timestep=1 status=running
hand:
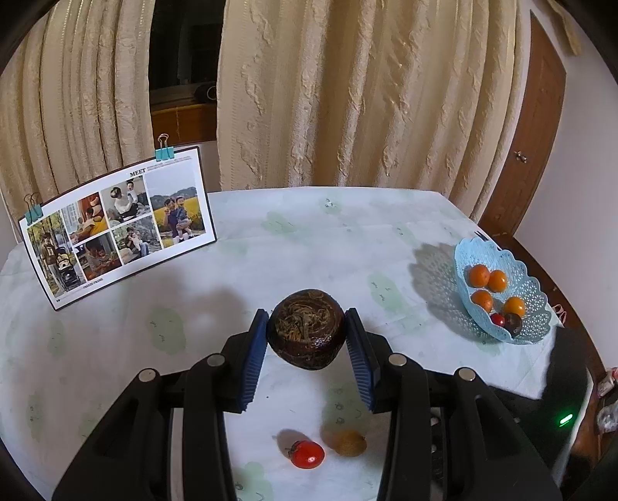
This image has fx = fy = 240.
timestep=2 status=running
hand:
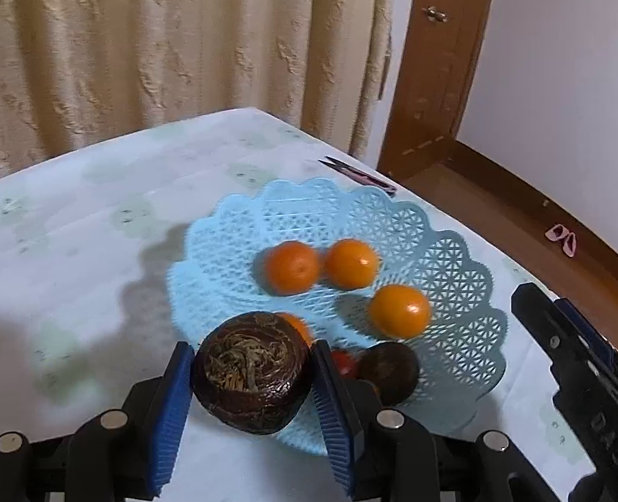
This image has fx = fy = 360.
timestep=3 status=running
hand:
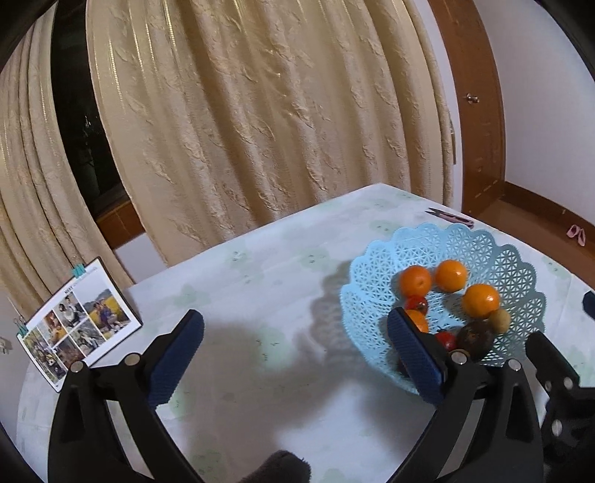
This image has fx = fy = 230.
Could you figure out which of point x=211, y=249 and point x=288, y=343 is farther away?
point x=211, y=249
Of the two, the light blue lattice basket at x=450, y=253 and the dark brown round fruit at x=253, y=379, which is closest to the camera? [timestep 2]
the dark brown round fruit
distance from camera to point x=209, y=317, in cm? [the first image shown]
about 24.3 centimetres
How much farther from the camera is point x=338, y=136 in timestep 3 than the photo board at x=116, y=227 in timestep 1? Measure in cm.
46.8 centimetres
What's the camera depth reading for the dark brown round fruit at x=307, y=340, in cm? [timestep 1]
about 10.2 centimetres
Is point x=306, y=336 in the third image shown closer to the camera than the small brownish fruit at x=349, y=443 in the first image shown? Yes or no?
no
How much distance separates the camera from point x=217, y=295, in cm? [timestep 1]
about 26.6 centimetres
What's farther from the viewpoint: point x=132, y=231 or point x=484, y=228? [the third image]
point x=132, y=231
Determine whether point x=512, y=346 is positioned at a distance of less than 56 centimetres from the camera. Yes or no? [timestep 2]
yes
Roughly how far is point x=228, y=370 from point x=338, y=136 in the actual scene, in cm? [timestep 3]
about 73.4 centimetres
